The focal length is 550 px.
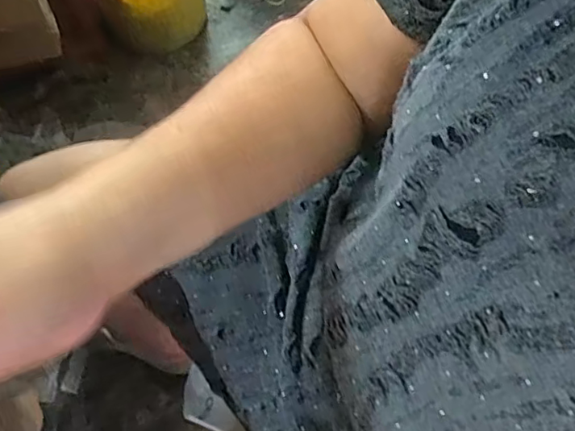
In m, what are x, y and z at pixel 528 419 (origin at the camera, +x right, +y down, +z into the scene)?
(0.091, 0.076, 0.210)

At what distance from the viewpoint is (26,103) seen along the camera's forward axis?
116.9cm

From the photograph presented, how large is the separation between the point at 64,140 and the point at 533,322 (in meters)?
1.111

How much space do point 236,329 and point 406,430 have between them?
222 millimetres

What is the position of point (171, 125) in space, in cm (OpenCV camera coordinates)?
(-5.4, -4.2, 25.5)

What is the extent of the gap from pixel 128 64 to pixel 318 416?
1.034 meters

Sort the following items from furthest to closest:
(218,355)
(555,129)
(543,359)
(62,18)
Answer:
(62,18) → (218,355) → (543,359) → (555,129)

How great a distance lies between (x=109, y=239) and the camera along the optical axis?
0.197m

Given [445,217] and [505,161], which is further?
[445,217]

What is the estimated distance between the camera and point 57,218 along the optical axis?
18.8cm

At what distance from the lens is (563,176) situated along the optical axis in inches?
7.27

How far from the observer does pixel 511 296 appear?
21.4cm

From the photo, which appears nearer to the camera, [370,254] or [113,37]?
[370,254]

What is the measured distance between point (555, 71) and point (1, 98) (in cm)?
119.7

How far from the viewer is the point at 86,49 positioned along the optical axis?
1198 millimetres

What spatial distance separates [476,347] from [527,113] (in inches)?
4.01

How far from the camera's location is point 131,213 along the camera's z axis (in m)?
0.207

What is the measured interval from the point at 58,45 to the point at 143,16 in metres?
0.191

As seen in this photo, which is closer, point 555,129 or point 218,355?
point 555,129

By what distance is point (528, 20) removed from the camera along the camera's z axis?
179mm

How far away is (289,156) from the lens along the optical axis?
0.289 metres

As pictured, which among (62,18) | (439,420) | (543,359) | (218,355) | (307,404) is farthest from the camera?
(62,18)

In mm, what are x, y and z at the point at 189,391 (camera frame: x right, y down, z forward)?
(-155, 280, 891)
